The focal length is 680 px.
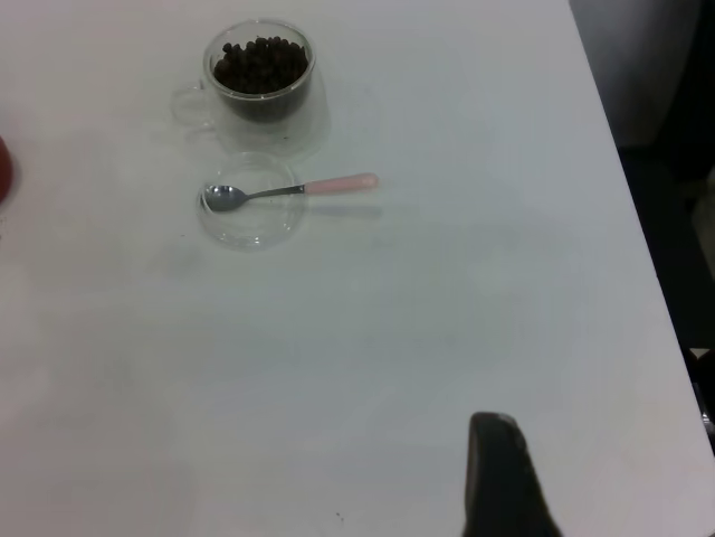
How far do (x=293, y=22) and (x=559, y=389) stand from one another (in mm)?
420

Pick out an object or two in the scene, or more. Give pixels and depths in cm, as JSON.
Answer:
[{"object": "lid", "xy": [251, 218], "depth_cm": 55.2}, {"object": "spoon", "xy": [296, 190], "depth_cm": 56.3}, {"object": "coffee cup", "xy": [263, 84], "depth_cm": 54.1}]

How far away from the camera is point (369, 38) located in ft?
2.117

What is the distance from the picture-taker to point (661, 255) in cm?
90.9

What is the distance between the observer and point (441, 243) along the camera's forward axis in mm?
537

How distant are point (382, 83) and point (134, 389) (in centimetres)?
34.1

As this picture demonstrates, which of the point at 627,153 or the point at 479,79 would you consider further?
the point at 627,153

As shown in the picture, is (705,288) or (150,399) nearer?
(150,399)

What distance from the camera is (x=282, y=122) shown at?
1.878 feet

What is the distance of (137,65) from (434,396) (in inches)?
16.13

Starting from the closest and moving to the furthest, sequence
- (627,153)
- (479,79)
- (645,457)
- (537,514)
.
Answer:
(537,514), (645,457), (479,79), (627,153)

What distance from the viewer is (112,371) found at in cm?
49.1

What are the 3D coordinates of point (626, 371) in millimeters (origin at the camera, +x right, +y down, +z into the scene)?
(193, 69, 482)

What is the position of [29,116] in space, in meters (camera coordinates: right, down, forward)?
(-0.284, -0.139, 0.607)

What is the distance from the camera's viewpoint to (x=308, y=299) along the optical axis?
51.5cm

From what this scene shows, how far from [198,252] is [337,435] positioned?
0.605 ft

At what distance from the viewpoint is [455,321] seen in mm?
504

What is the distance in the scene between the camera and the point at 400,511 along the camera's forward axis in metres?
0.441
